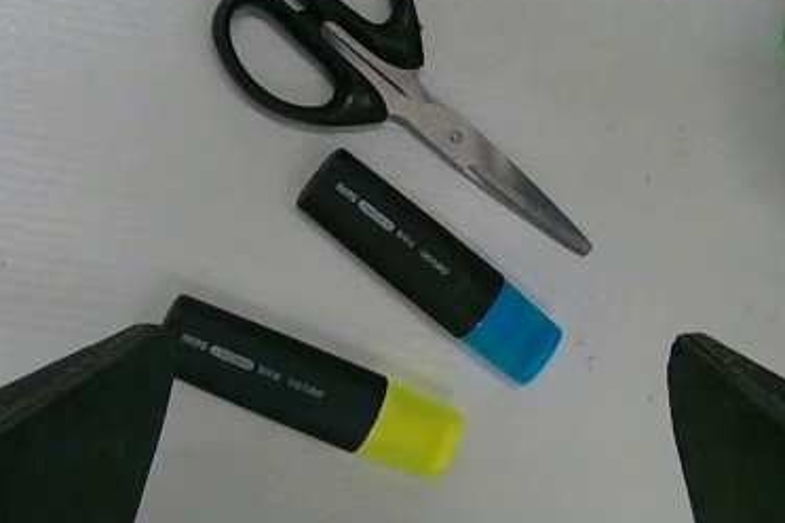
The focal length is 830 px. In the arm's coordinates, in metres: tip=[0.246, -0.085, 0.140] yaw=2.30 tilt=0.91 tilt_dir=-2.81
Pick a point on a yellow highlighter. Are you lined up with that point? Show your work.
Yellow highlighter: at (319, 395)
Spot straight below the gripper: (252, 278)
Error right in the image ≈ 0.018 m
Error up in the image ≈ -0.036 m
Image right, in the arm's axes = (cos(yaw), sin(yaw)) = (cos(2.30), sin(2.30)) = (-0.666, 0.746)
Image up, in the arm's axes = (-sin(yaw), cos(yaw)) = (-0.746, -0.666)
Move = error right × image right + error up × image up = 0.018 × (-0.666, 0.746) + (-0.036) × (-0.746, -0.666) = (0.015, 0.037) m
Target = tip + move = (0.246, -0.085) + (0.015, 0.037) = (0.261, -0.048) m
Length of the move = √(0.015² + 0.037²) = 0.040 m
Lined up (within 0.02 m)? 0.040 ≥ 0.02, so no
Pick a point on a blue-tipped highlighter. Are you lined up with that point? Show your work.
Blue-tipped highlighter: at (357, 207)
Spot straight below the gripper: (252, 278)
Error right in the image ≈ 0.031 m
Error up in the image ≈ 0.023 m
Image right, in the arm's axes = (cos(yaw), sin(yaw)) = (cos(2.30), sin(2.30)) = (-0.666, 0.746)
Image up, in the arm's axes = (-sin(yaw), cos(yaw)) = (-0.746, -0.666)
Move = error right × image right + error up × image up = 0.031 × (-0.666, 0.746) + 0.023 × (-0.746, -0.666) = (-0.038, 0.008) m
Target = tip + move = (0.246, -0.085) + (-0.038, 0.008) = (0.208, -0.077) m
Length of the move = √((-0.038)² + 0.008²) = 0.039 m
Lined up (within 0.02 m)? 0.039 ≥ 0.02, so no
